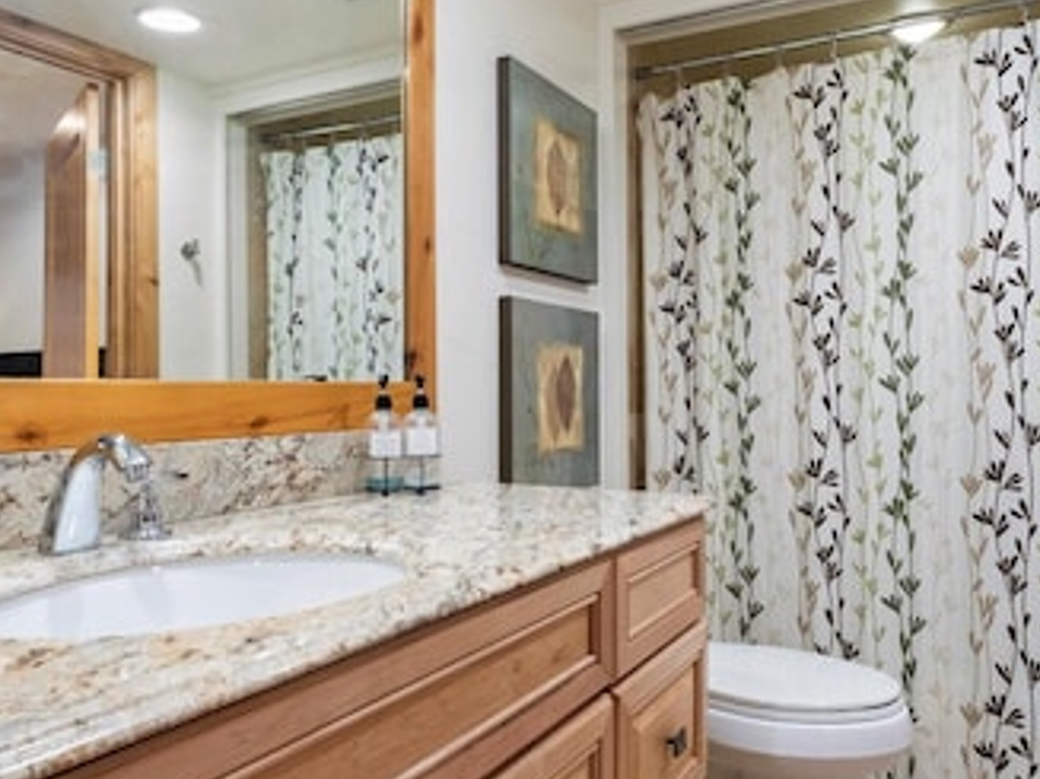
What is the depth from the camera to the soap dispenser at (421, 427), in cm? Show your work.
Opposite edges: (422, 376), (419, 494)
Real span across the view ≈ 20.7 cm
Span in pixels = √((422 − 419)² + (494 − 376)²) = 118 px
Focal length ≈ 870 px
Depth = focal length × real span ÷ span in pixels = 870 × 20.7 ÷ 118 = 152.6 cm
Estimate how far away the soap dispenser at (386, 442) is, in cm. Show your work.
Opposite edges: (384, 375), (384, 496)
Real span across the view ≈ 21.2 cm
Span in pixels = 496 − 375 = 121 px
Depth = focal length × real span ÷ span in pixels = 870 × 21.2 ÷ 121 = 152.4 cm
